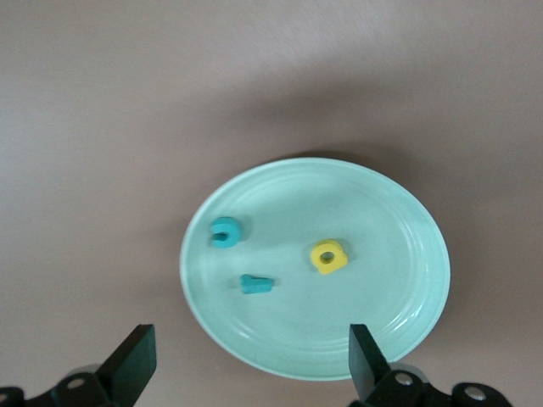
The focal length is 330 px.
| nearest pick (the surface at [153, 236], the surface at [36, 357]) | the surface at [153, 236] |
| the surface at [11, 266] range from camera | 31 cm |
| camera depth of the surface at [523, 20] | 19 cm |
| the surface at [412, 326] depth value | 26 cm |
